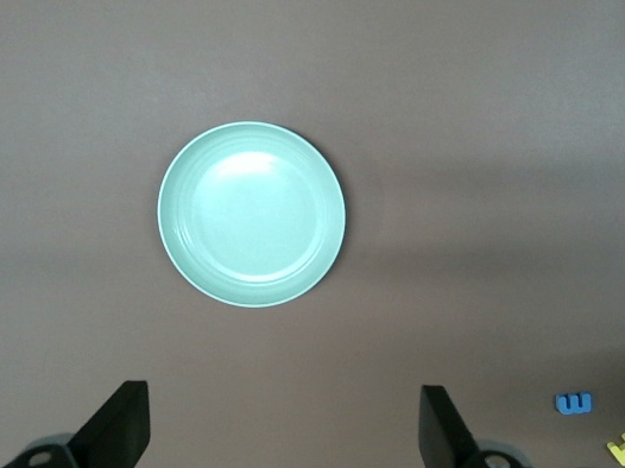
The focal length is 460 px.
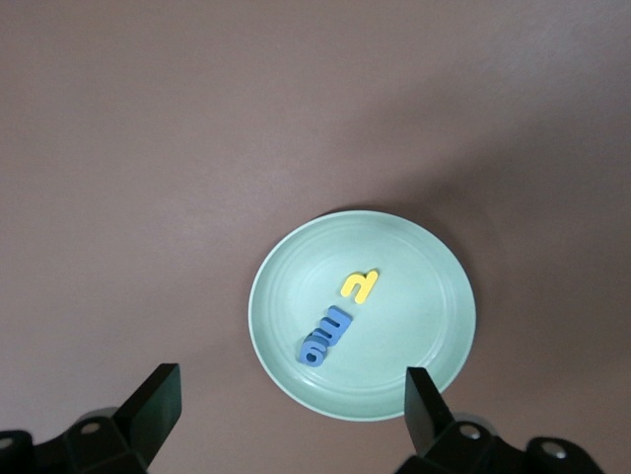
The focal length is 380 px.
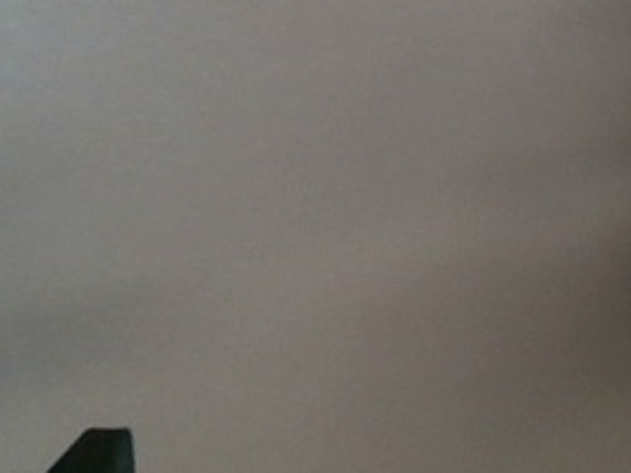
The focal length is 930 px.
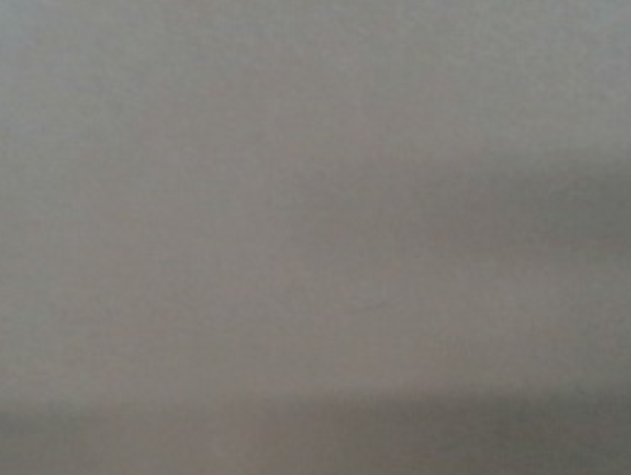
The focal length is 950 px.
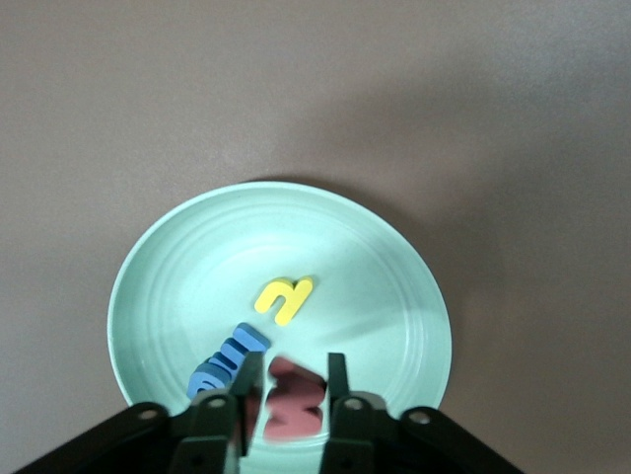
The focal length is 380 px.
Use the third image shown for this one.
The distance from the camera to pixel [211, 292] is 49.5 centimeters.
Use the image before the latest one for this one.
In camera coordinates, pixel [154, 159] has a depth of 29.3 centimeters.
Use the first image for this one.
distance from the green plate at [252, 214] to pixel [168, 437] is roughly 30.7 centimeters
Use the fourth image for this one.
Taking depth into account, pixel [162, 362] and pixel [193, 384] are 1.3 centimeters apart.
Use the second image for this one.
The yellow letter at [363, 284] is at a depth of 34.4 centimeters.
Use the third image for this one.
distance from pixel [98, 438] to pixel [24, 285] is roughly 36.2 centimeters
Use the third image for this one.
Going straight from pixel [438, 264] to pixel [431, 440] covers 10.0 centimeters.
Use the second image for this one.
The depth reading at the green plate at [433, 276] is 33.8 centimeters.
